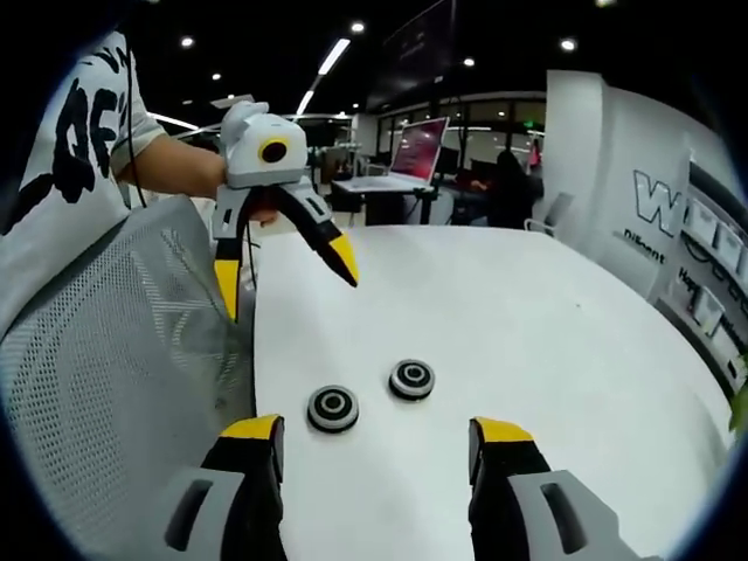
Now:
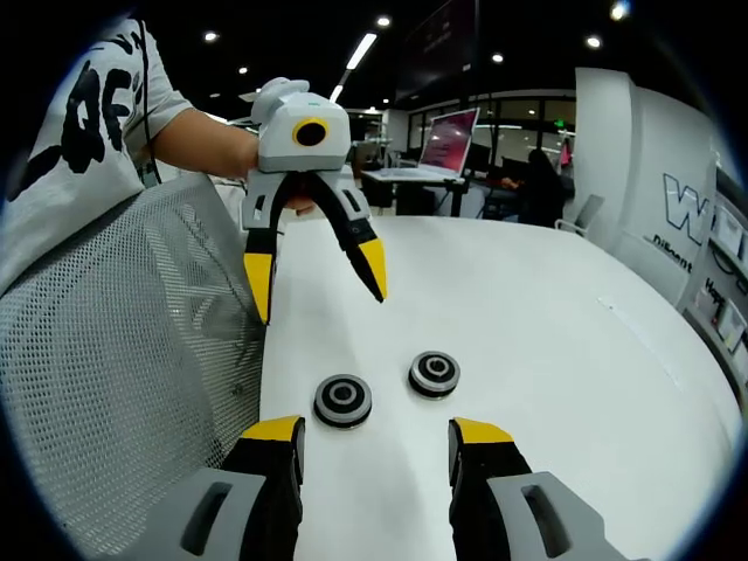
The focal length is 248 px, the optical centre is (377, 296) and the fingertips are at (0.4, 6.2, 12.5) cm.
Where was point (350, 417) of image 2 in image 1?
[340, 423]
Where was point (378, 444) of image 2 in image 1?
[366, 447]
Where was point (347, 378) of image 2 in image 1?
[335, 388]
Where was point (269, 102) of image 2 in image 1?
[235, 124]
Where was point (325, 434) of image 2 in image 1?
[318, 439]
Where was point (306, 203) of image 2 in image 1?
[271, 214]
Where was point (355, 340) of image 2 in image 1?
[335, 349]
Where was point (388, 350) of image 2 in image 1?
[368, 358]
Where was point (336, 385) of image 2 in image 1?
[326, 395]
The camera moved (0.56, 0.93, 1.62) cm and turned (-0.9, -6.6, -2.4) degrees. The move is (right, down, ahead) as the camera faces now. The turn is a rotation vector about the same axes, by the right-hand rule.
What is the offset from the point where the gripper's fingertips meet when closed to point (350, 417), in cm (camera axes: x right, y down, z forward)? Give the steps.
In image 1: (340, 423)
Lens distortion: too large to triangulate
Depth by eye ≈ 15.6 cm
Right of the camera ≈ -1.9 cm
Down from the camera ≈ 8.4 cm
Offset = (right, down, depth) - fingertips = (-1.9, 8.4, 15.6) - (0.4, 6.2, 12.5) = (-2.3, 2.2, 3.1) cm
Would the fingertips close on that exact spot? no
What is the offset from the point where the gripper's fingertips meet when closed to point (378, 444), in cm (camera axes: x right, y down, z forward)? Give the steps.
In image 1: (366, 447)
Lens distortion: too large to triangulate
Depth by eye ≈ 15.4 cm
Right of the camera ≈ 0.0 cm
Down from the camera ≈ 10.6 cm
Offset = (right, down, depth) - fingertips = (0.0, 10.6, 15.4) - (0.4, 6.2, 12.5) = (-0.4, 4.4, 2.9) cm
Would the fingertips close on that exact spot? no
